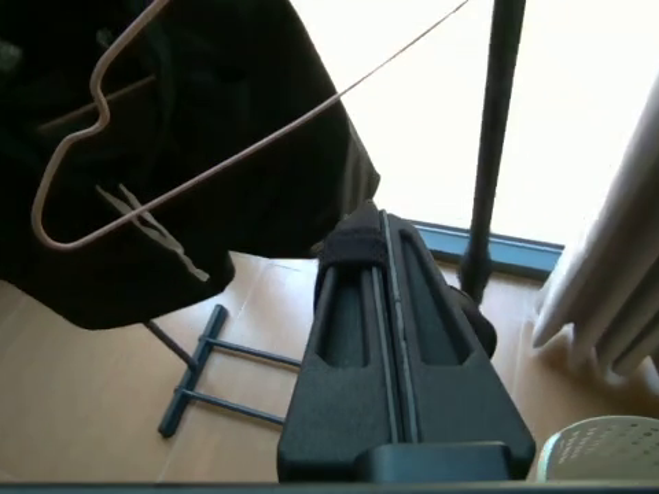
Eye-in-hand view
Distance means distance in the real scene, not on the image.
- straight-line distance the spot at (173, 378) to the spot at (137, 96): 111.8 centimetres
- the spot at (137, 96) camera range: 46.0 centimetres
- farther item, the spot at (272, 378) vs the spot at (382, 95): the spot at (272, 378)
